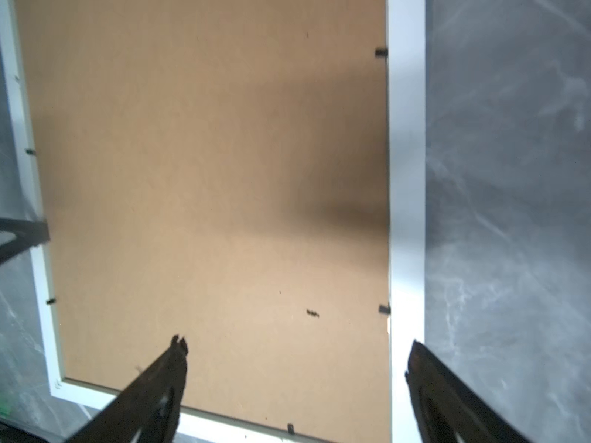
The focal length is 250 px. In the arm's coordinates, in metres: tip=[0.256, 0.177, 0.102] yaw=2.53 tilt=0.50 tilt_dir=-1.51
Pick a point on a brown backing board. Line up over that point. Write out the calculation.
Brown backing board: pixel (208, 111)
Spot straight below the gripper: (329, 285)
Gap right in the picture ≈ -0.084 m
Gap up in the picture ≈ 0.112 m
Picture right, in the arm's axes = (cos(yaw), sin(yaw)) = (cos(2.53), sin(2.53)) = (-0.819, 0.574)
Picture up, in the arm's axes = (-sin(yaw), cos(yaw)) = (-0.574, -0.819)
Move = gap right · picture right + gap up · picture up = -0.084 · (-0.819, 0.574) + 0.112 · (-0.574, -0.819) = (0.005, -0.140) m
New position = tip + move = (0.256, 0.177) + (0.005, -0.140) = (0.261, 0.037) m
Length of the move = √(0.005² + (-0.140)²) = 0.140 m
Lined up already (within 0.02 m)? 0.140 ≥ 0.02, so no
